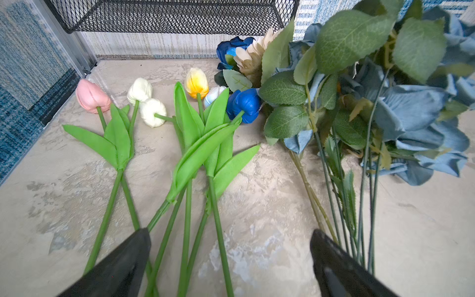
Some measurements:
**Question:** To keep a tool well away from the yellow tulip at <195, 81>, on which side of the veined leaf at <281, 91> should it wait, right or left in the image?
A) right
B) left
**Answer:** A) right

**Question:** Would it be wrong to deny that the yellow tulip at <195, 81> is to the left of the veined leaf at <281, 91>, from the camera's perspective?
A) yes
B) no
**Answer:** A) yes

